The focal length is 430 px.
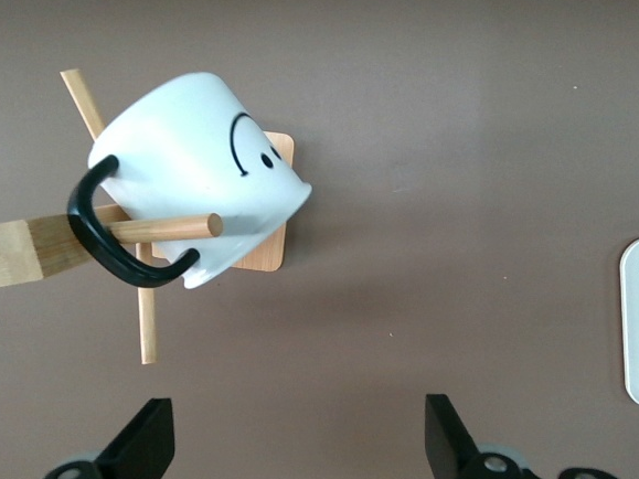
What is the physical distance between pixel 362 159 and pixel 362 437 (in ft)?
1.160

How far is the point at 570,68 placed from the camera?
0.469 meters

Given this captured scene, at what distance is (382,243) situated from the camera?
1.667 feet

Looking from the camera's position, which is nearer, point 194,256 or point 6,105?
point 194,256

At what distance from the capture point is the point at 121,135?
21.8cm

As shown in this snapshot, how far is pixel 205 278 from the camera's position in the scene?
9.15 inches

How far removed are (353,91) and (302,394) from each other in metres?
0.375

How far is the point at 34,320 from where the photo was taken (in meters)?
0.541

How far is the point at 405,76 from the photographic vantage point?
18.80 inches

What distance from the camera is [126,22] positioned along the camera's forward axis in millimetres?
481

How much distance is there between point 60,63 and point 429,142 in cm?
43.0

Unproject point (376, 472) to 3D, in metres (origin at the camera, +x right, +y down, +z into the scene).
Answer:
(0.076, 0.308, 0.555)

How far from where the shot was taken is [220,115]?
0.227m

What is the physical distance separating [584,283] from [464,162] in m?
0.209

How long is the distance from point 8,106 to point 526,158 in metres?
0.602

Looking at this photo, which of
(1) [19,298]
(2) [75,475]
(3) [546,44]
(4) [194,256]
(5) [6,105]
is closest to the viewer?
(2) [75,475]

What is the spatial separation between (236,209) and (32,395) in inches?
20.41

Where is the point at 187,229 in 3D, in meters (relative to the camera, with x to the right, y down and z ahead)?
(-0.054, -0.004, 0.175)

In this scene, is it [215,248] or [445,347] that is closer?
[215,248]

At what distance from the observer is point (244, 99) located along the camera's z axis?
48.9cm

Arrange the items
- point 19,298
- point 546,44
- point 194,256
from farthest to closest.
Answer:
point 19,298, point 546,44, point 194,256

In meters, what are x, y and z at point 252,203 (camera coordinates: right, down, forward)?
(-0.035, -0.019, 0.226)

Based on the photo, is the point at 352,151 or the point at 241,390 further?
the point at 241,390
